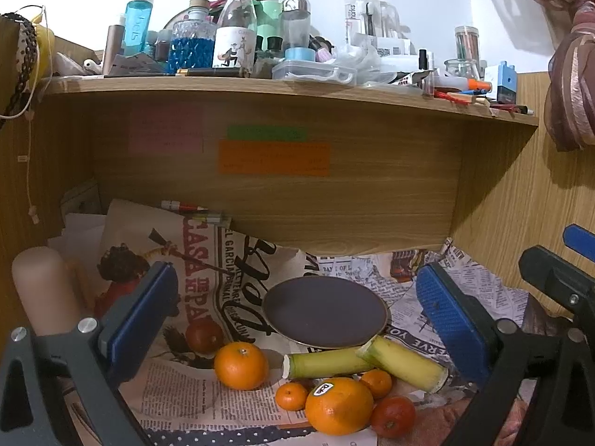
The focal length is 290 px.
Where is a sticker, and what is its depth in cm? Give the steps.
Location: (251, 157)
Edge pixels: (218, 156), (329, 159)
Span in pixels = √((329 - 218)² + (159 - 156)²) = 111 px
True span ≈ 20.6 cm
Depth = focal length · true span / span in pixels = 290 · 20.6 / 111 = 53.8 cm
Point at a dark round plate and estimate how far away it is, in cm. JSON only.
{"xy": [319, 312], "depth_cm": 42.5}
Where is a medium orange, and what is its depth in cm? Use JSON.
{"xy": [241, 364], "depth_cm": 26.2}
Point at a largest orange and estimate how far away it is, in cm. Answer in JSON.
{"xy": [339, 406], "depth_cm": 19.9}
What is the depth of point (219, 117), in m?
0.491
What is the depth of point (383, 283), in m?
0.536
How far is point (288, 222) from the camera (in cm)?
55.2
